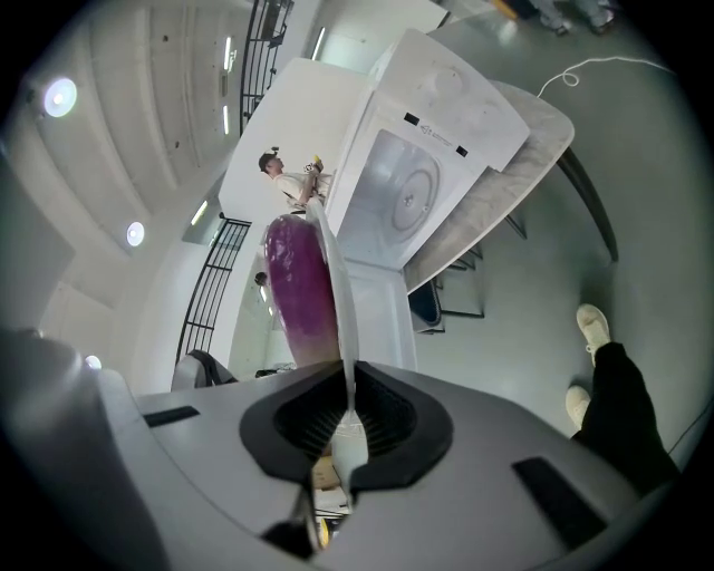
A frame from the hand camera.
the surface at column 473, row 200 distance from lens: 271 mm
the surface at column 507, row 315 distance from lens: 731 mm
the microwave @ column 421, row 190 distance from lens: 375 mm
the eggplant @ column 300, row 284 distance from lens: 105 mm
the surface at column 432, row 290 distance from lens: 753 mm
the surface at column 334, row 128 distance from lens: 2037 mm
